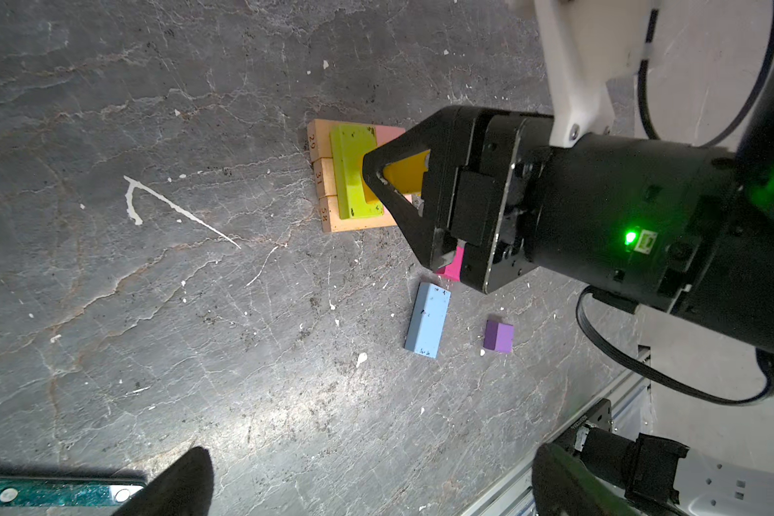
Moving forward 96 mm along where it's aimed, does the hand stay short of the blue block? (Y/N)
Y

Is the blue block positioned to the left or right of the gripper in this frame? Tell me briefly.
Relative to the gripper, the blue block is on the right.

